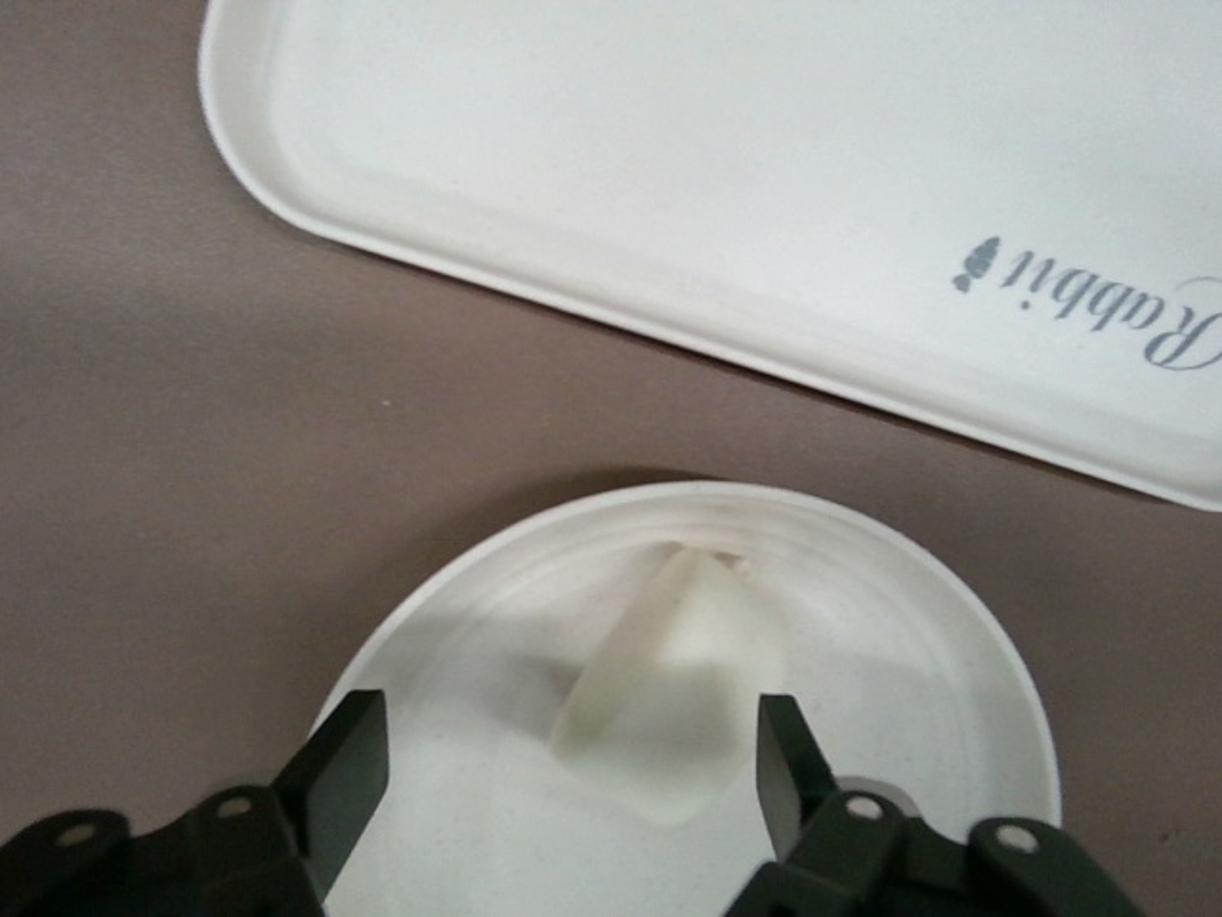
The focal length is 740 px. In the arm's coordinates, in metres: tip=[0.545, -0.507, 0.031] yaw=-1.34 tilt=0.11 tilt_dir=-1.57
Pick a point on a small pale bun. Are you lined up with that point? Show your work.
Small pale bun: pixel (669, 669)
Going straight down, the gripper lands at: (567, 715)
Error right in the picture ≈ 0.023 m
Error up in the picture ≈ 0.014 m
Picture right, in the arm's axes = (cos(yaw), sin(yaw)) = (cos(-1.34), sin(-1.34)) = (0.229, -0.973)
Picture up, in the arm's axes = (-sin(yaw), cos(yaw)) = (0.973, 0.229)
Move = error right × picture right + error up × picture up = 0.023 × (0.229, -0.973) + 0.014 × (0.973, 0.229) = (0.019, -0.019) m
Target = tip + move = (0.545, -0.507) + (0.019, -0.019) = (0.564, -0.526) m
Length of the move = √(0.019² + (-0.019)²) = 0.027 m
Lined up (within 0.02 m)? 0.027 ≥ 0.02, so no
